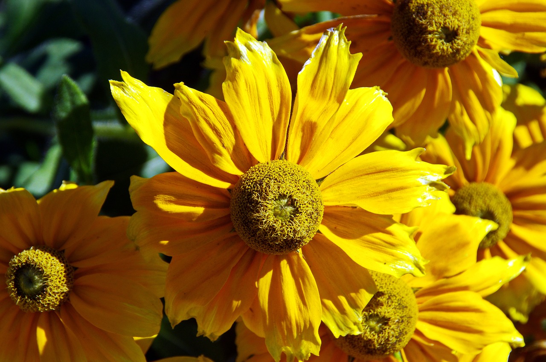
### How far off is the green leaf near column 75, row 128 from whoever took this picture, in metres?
0.270 metres

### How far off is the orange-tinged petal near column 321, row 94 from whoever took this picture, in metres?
0.220 metres

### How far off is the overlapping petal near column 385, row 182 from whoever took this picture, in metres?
0.218 metres

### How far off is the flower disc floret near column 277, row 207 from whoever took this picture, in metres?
0.211 metres

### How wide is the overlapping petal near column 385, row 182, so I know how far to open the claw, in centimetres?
1.5 centimetres

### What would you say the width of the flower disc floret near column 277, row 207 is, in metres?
0.022 metres

